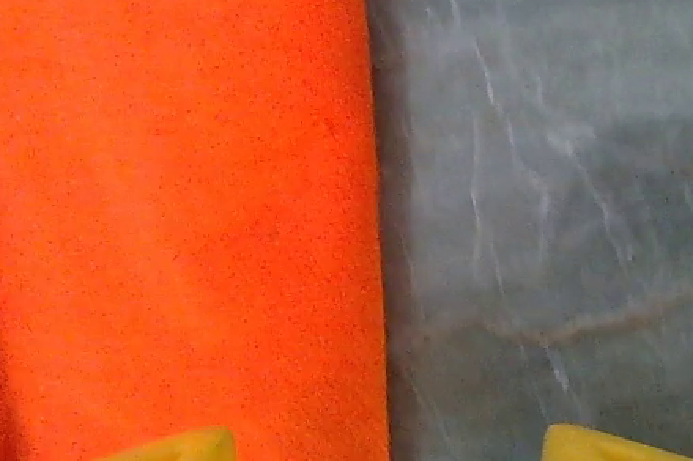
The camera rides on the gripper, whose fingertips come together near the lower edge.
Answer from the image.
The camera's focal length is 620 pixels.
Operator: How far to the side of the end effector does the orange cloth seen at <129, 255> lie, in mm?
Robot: Left 58 millimetres
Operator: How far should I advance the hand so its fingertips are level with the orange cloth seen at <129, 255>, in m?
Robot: Roughly 0.053 metres
